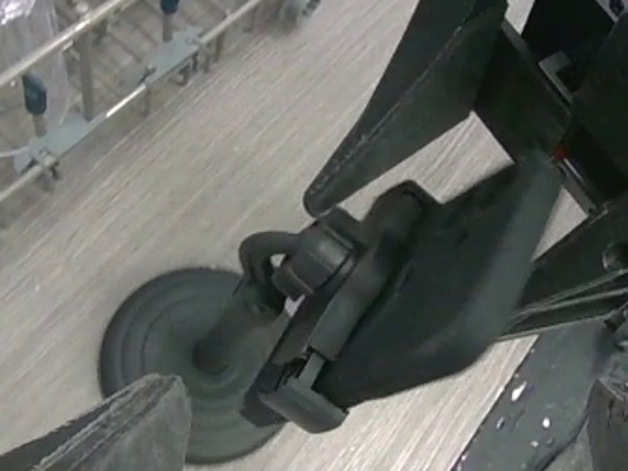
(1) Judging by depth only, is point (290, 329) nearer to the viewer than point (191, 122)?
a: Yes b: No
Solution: a
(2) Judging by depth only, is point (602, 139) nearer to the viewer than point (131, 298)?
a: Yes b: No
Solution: a
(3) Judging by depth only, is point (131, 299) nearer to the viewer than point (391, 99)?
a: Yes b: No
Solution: b
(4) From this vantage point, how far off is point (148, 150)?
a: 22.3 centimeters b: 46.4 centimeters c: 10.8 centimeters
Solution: b
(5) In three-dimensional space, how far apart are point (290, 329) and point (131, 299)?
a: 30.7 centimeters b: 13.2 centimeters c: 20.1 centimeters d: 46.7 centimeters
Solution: c
